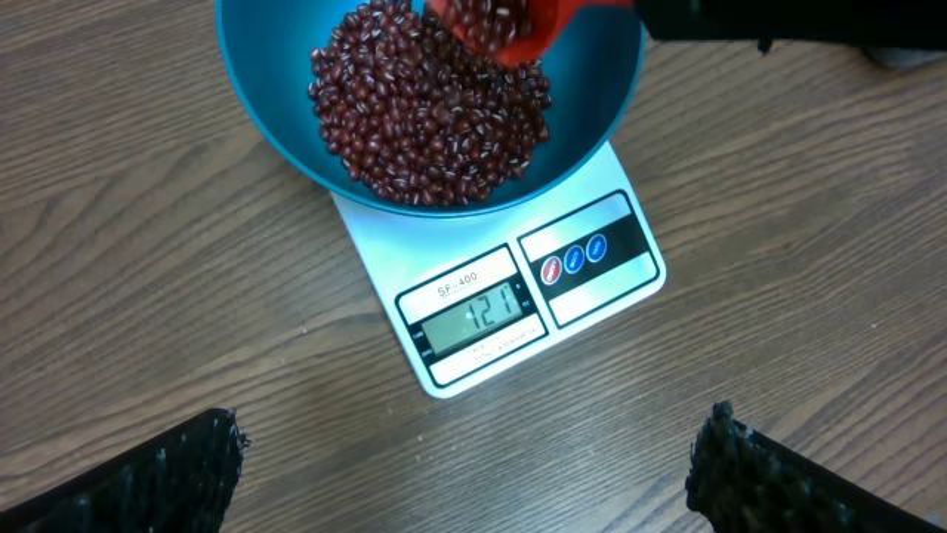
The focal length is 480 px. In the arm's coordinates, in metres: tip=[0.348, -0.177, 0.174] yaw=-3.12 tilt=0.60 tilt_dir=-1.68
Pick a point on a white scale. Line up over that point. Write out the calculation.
White scale: pixel (494, 282)
Spot straight below the gripper: (446, 372)
Offset right in the picture ≈ 0.026 m
Offset up in the picture ≈ 0.048 m
Picture right, in the arm's axes = (cos(yaw), sin(yaw)) = (cos(-3.12), sin(-3.12)) = (-1.000, -0.022)
Picture up, in the arm's axes = (-sin(yaw), cos(yaw)) = (0.022, -1.000)
Move = offset right × picture right + offset up × picture up = 0.026 × (-1.000, -0.022) + 0.048 × (0.022, -1.000) = (-0.025, -0.049) m
Target = tip + move = (0.348, -0.177) + (-0.025, -0.049) = (0.323, -0.226) m
Distance to move = √((-0.025)² + (-0.049)²) = 0.055 m
Lined up before moving (within 0.02 m)? 0.055 ≥ 0.02, so no
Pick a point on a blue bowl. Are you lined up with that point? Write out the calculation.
Blue bowl: pixel (271, 30)
Spot straight below the gripper: (446, 372)
Offset right in the picture ≈ -0.081 m
Offset up in the picture ≈ 0.153 m
Picture right, in the arm's axes = (cos(yaw), sin(yaw)) = (cos(-3.12), sin(-3.12)) = (-1.000, -0.022)
Picture up, in the arm's axes = (-sin(yaw), cos(yaw)) = (0.022, -1.000)
Move = offset right × picture right + offset up × picture up = -0.081 × (-1.000, -0.022) + 0.153 × (0.022, -1.000) = (0.084, -0.151) m
Target = tip + move = (0.348, -0.177) + (0.084, -0.151) = (0.432, -0.328) m
Distance to move = √(0.084² + (-0.151)²) = 0.173 m
Lined up (within 0.02 m)? 0.173 ≥ 0.02, so no
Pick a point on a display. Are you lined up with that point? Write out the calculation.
Display: pixel (481, 313)
Spot straight below the gripper: (446, 372)
Offset right in the picture ≈ 0.019 m
Offset up in the picture ≈ 0.032 m
Picture right, in the arm's axes = (cos(yaw), sin(yaw)) = (cos(-3.12), sin(-3.12)) = (-1.000, -0.022)
Picture up, in the arm's axes = (-sin(yaw), cos(yaw)) = (0.022, -1.000)
Move = offset right × picture right + offset up × picture up = 0.019 × (-1.000, -0.022) + 0.032 × (0.022, -1.000) = (-0.018, -0.032) m
Target = tip + move = (0.348, -0.177) + (-0.018, -0.032) = (0.330, -0.209) m
Distance to move = √((-0.018)² + (-0.032)²) = 0.037 m
Lined up (within 0.02 m)? 0.037 ≥ 0.02, so no
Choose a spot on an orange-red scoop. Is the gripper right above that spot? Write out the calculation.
Orange-red scoop: pixel (530, 46)
Spot straight below the gripper: (446, 372)
Offset right in the picture ≈ 0.025 m
Offset up in the picture ≈ 0.120 m
Picture right, in the arm's axes = (cos(yaw), sin(yaw)) = (cos(-3.12), sin(-3.12)) = (-1.000, -0.022)
Picture up, in the arm's axes = (-sin(yaw), cos(yaw)) = (0.022, -1.000)
Move = offset right × picture right + offset up × picture up = 0.025 × (-1.000, -0.022) + 0.120 × (0.022, -1.000) = (-0.022, -0.121) m
Target = tip + move = (0.348, -0.177) + (-0.022, -0.121) = (0.326, -0.298) m
Distance to move = √((-0.022)² + (-0.121)²) = 0.123 m
Lined up (within 0.02 m)? 0.123 ≥ 0.02, so no
